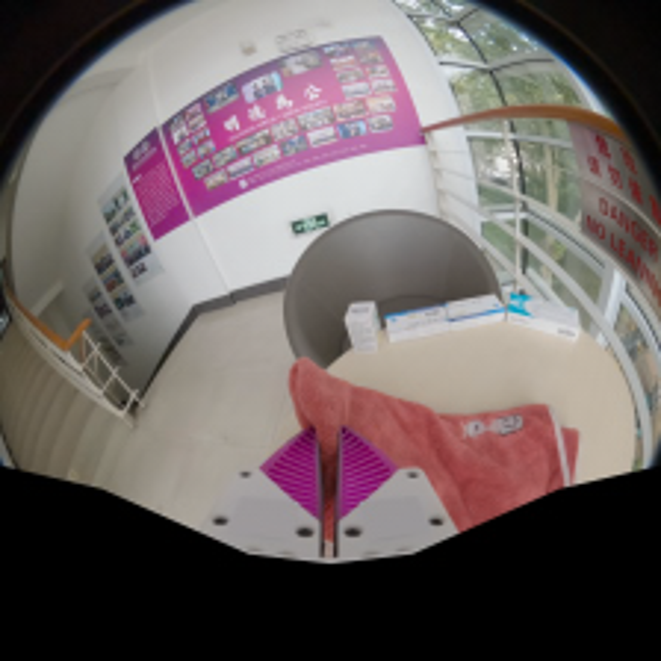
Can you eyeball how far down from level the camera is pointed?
35°
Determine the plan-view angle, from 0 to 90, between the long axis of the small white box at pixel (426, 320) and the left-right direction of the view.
7°
